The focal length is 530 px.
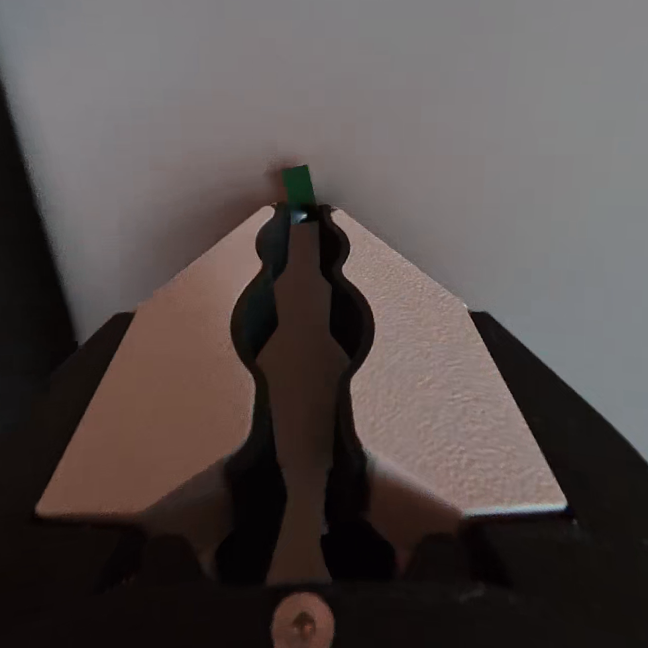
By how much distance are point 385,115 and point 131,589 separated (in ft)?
0.443

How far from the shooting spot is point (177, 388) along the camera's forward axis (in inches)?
3.24

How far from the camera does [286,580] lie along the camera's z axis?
0.151 meters

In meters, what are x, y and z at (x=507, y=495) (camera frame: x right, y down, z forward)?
(0.022, 0.020, 0.070)

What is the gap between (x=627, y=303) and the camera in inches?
4.69

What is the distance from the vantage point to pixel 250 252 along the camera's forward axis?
0.111 metres

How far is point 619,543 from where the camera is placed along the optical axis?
6.5 cm

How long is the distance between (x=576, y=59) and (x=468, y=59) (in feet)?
0.091

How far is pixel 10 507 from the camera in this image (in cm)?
6.7

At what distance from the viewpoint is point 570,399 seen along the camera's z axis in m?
0.082

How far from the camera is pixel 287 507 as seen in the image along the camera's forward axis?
15.3 cm

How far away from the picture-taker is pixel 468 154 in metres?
0.139

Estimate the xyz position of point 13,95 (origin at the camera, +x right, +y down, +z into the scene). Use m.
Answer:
(-0.155, -0.115, 0.249)

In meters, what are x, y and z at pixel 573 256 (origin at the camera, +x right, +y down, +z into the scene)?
(0.058, -0.017, 0.125)
